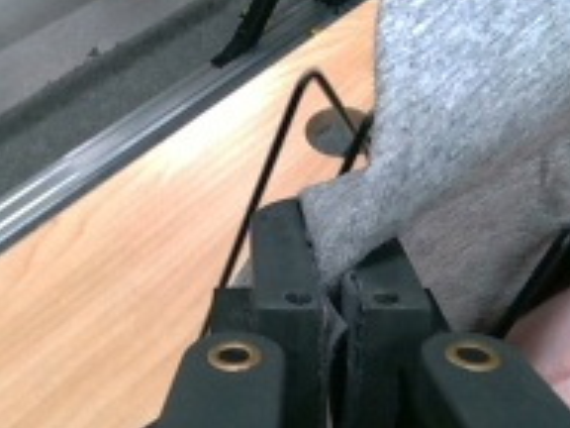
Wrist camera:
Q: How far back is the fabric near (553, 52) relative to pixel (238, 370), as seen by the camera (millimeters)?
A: 23 millimetres
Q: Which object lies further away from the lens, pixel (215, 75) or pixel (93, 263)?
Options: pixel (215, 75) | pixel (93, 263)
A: pixel (215, 75)
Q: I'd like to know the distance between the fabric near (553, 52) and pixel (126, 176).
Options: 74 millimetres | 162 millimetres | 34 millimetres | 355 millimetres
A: 355 millimetres
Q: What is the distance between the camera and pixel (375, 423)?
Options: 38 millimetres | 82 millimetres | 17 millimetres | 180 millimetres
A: 82 millimetres
